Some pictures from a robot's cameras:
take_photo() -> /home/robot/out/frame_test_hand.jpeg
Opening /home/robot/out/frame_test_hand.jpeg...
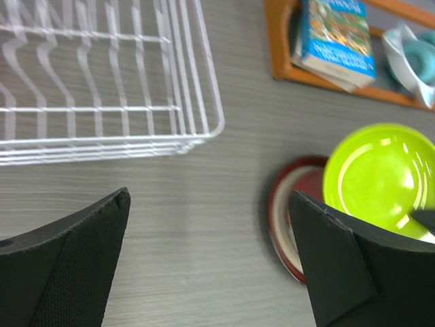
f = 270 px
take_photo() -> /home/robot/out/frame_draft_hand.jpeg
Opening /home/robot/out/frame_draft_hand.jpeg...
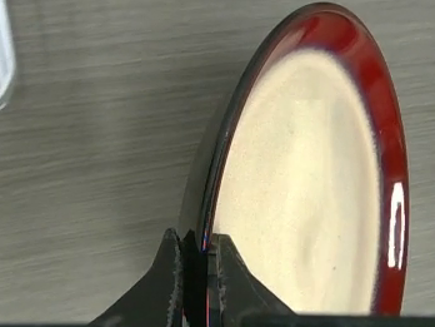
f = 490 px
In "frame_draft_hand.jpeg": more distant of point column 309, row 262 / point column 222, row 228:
Point column 309, row 262
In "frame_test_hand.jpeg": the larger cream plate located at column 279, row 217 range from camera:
37.6 centimetres
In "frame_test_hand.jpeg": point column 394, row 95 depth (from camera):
54.4 centimetres
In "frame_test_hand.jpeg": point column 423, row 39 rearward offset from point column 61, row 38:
17.5 centimetres
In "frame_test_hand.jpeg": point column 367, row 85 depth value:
51.8 centimetres
